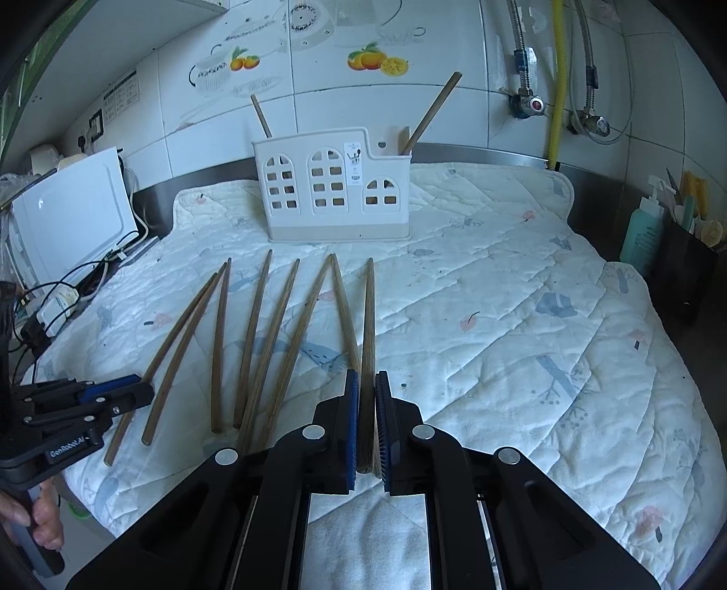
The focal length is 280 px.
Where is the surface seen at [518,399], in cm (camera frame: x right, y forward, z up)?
(9.6, 14.7, -5.6)

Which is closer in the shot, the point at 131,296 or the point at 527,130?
the point at 131,296

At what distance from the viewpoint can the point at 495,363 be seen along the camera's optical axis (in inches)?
6.83

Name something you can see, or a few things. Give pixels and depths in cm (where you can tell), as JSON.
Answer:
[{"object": "quilted white mat", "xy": [522, 317], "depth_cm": 20.8}, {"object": "dark tool caddy", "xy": [690, 253]}, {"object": "teal bottle", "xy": [641, 236]}, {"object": "white house-shaped holder", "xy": [336, 191], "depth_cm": 30.9}]

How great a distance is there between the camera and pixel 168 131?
1.361 feet

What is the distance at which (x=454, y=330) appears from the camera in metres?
0.203

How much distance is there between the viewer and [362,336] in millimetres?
206

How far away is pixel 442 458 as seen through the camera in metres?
0.066

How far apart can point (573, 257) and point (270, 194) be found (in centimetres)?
40.9

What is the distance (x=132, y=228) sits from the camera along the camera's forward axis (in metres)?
0.475

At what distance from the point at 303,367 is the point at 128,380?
0.148 m

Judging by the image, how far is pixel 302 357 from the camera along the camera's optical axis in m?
0.193

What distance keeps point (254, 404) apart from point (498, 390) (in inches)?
5.99

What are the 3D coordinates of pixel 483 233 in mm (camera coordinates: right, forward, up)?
(166, 351, 103)

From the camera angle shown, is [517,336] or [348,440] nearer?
[348,440]

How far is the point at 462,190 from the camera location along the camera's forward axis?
0.407 m

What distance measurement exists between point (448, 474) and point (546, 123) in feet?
1.778

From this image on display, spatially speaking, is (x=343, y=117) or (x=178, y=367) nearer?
(x=178, y=367)
